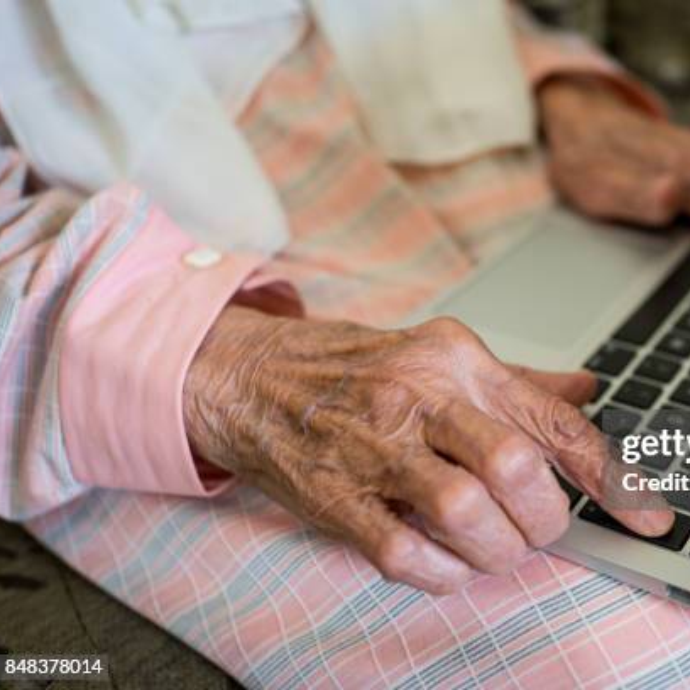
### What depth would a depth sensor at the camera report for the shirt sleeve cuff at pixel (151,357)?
0.657 metres.

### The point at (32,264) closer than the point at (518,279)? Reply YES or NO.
YES.

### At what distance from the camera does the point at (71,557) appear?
0.706 metres.

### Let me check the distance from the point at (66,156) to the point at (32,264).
0.097 metres.

